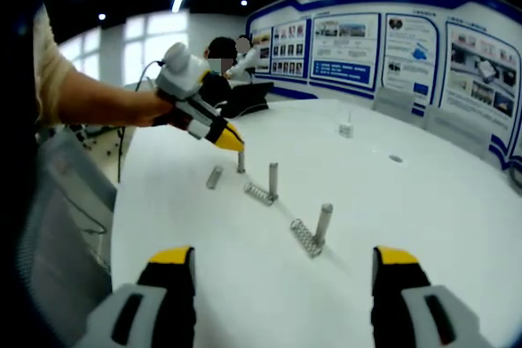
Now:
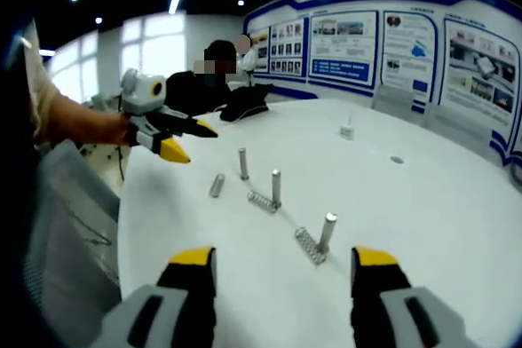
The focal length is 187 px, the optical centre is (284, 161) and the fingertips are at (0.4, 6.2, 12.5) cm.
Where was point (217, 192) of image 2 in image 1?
[213, 184]
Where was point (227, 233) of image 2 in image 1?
[222, 225]
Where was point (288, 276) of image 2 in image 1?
[282, 268]
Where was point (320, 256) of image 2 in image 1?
[316, 248]
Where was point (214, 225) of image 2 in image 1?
[209, 216]
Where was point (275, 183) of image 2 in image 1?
[272, 175]
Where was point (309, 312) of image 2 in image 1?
[303, 305]
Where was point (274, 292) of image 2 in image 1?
[267, 284]
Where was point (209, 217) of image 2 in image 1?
[205, 207]
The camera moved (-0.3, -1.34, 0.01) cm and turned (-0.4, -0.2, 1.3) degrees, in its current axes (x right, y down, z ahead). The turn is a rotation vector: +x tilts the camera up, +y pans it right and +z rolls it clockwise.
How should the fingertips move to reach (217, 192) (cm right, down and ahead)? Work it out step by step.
In image 1: (213, 184)
Lens distortion: small
Without the rotation = (213, 184) rotated by (0.4, 0.2, -1.3) degrees = (214, 184)
Disparity in y = 184 − 192 = -8 px, too small to triangulate
Estimated depth ≈ 28.5 cm
Right of the camera ≈ -10.8 cm
Down from the camera ≈ 5.0 cm
Offset = (right, down, depth) − fingertips = (-10.8, 5.0, 28.5) − (0.4, 6.2, 12.5) = (-11.2, -1.2, 16.0) cm
Between the fingers? no
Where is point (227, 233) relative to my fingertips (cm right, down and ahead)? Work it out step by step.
In image 1: (222, 225)
Lens distortion: small
Without the rotation = (222, 225) rotated by (0.4, 0.2, -1.3) degrees = (224, 225)
Disparity in y = 225 − 233 = -8 px, too small to triangulate
Estimated depth ≈ 22.0 cm
Right of the camera ≈ -7.3 cm
Down from the camera ≈ 9.3 cm
Offset = (right, down, depth) − fingertips = (-7.3, 9.3, 22.0) − (0.4, 6.2, 12.5) = (-7.7, 3.1, 9.5) cm
Between the fingers? no
